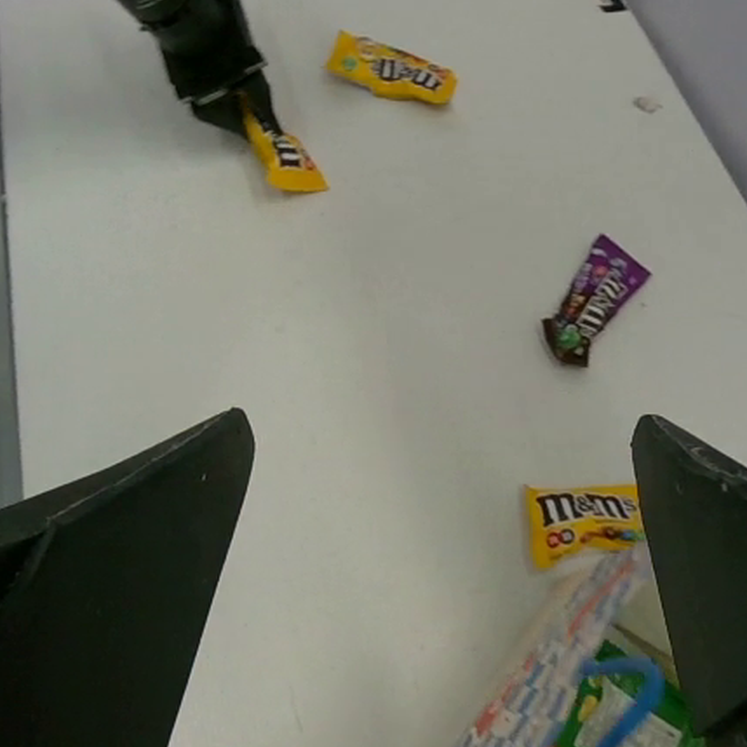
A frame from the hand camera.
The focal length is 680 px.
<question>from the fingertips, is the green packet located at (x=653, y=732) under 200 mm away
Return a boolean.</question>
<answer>false</answer>
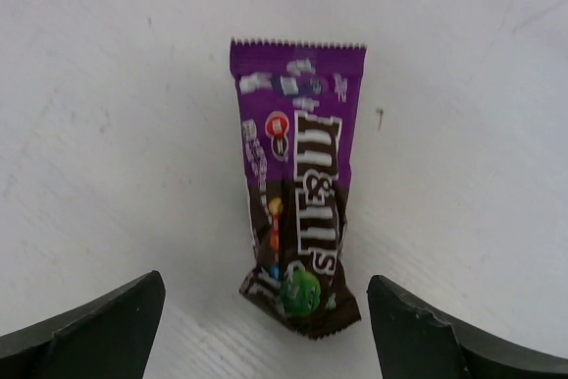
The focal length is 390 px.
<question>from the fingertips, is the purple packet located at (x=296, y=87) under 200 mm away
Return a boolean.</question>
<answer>true</answer>
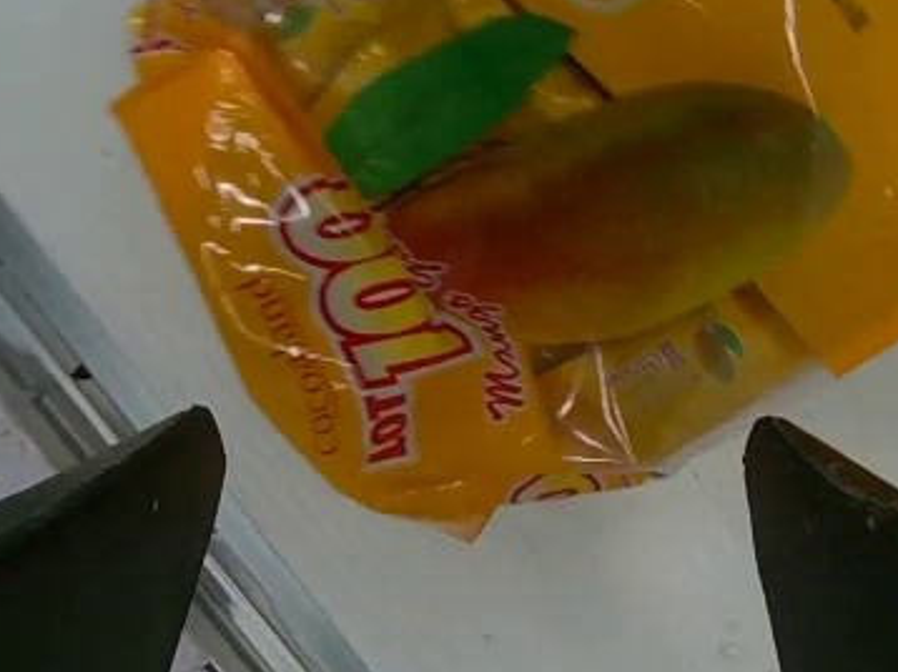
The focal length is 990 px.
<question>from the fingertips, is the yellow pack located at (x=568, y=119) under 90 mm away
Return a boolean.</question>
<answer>true</answer>
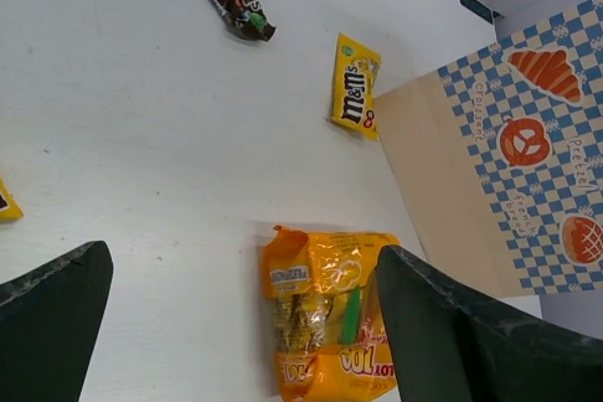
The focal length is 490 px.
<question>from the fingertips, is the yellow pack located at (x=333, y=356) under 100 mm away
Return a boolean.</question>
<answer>false</answer>
